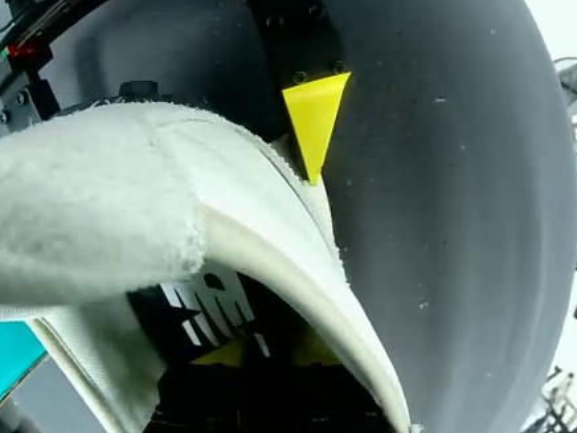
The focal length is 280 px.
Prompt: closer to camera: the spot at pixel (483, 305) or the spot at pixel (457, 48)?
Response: the spot at pixel (457, 48)

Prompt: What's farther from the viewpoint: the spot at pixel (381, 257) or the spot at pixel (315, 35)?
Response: the spot at pixel (381, 257)

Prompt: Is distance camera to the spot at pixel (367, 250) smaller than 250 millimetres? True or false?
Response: true

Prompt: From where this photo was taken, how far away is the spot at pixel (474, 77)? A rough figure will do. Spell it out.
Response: one hundred six millimetres

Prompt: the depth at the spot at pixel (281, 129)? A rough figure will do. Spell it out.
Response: one hundred fourteen millimetres

